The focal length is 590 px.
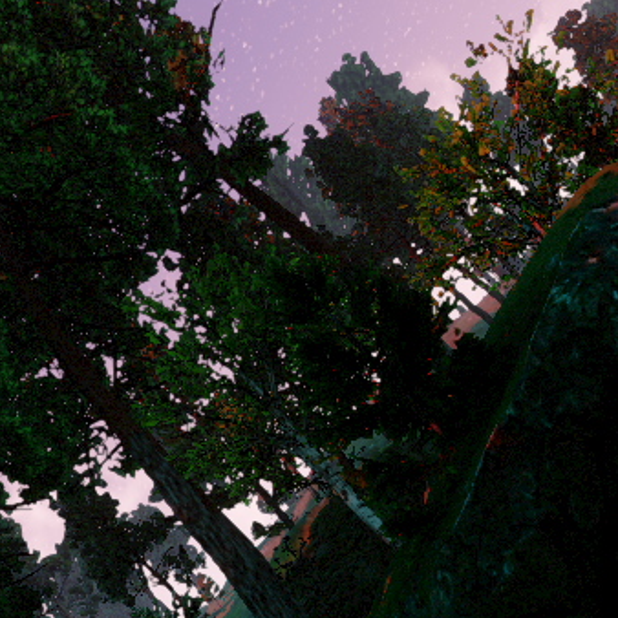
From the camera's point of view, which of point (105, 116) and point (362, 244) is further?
point (362, 244)

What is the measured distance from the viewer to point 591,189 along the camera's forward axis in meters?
8.11

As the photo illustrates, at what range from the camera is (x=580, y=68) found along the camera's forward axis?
237 ft

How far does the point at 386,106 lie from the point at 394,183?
18672mm

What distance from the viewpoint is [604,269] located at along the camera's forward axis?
5947 mm

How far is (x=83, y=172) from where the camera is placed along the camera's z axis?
28264 millimetres

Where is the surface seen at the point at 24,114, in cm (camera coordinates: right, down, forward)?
(-1206, -801, 2819)

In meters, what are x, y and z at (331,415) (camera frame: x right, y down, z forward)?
(0.38, 1.65, 8.64)

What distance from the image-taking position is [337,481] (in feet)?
78.4

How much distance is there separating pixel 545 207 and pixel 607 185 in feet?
30.2

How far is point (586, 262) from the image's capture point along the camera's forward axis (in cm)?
614

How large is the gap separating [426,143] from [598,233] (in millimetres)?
67115

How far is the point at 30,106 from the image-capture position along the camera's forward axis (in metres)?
28.6

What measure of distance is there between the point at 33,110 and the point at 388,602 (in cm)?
2862

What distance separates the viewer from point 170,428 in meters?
55.8

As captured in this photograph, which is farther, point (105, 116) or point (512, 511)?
point (105, 116)

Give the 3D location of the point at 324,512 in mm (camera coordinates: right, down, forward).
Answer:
(1133, 13582, 36990)

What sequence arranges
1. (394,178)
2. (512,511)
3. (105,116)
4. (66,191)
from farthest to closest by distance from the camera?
(394,178), (66,191), (105,116), (512,511)

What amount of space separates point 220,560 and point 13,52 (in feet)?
68.9

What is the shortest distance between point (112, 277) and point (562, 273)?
106 feet

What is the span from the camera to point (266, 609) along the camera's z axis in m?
17.7

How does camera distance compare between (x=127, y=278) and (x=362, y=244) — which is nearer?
(x=127, y=278)

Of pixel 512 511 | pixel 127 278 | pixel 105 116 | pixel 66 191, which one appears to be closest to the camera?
pixel 512 511
